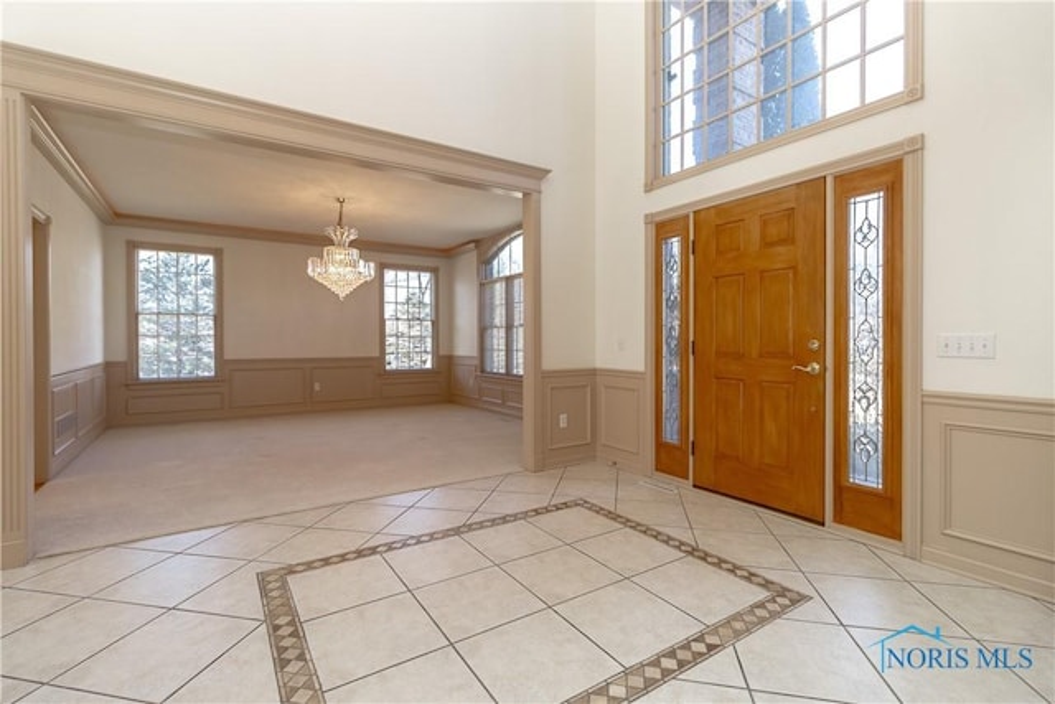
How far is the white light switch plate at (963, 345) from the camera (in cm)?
233.4
